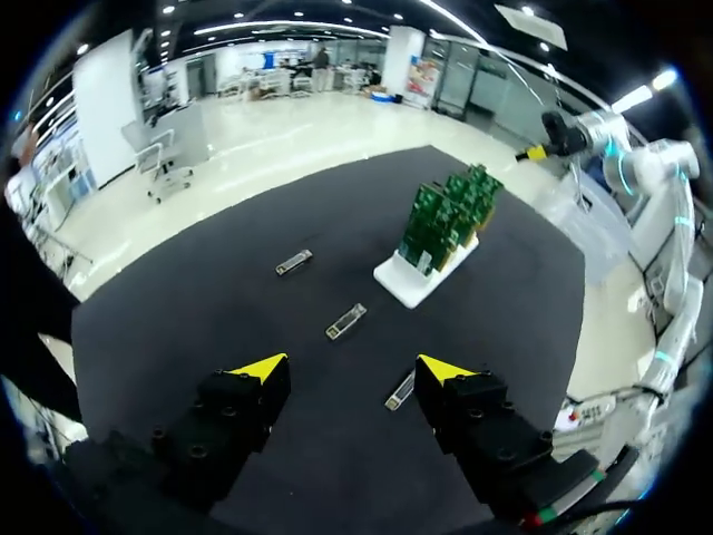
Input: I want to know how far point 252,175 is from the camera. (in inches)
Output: Roughly 76.8 inches.
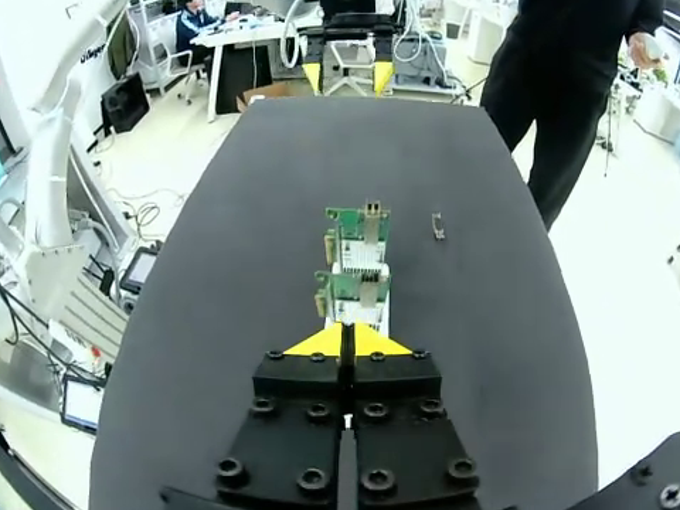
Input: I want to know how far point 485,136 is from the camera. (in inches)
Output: Roughly 24.0 inches.
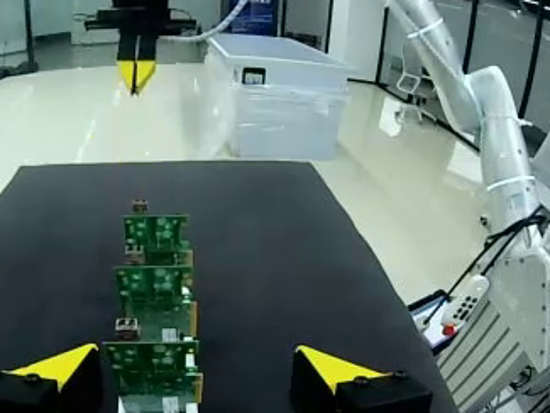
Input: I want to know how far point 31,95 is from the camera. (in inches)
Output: Roughly 140.4 inches.
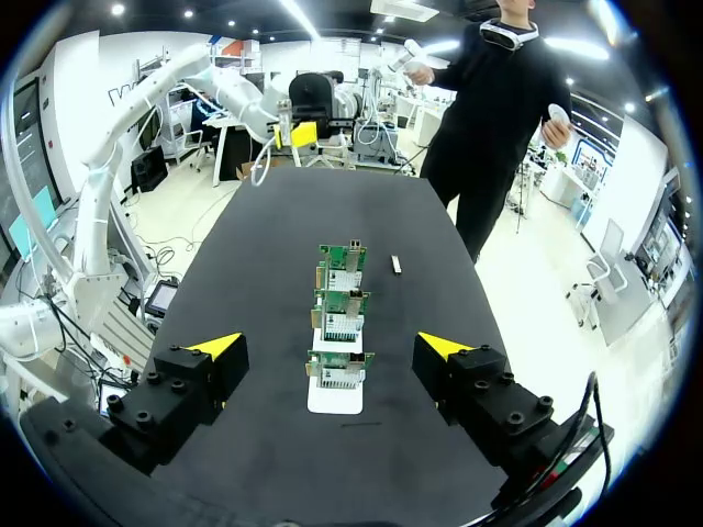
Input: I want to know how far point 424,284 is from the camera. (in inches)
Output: Roughly 18.0 inches.
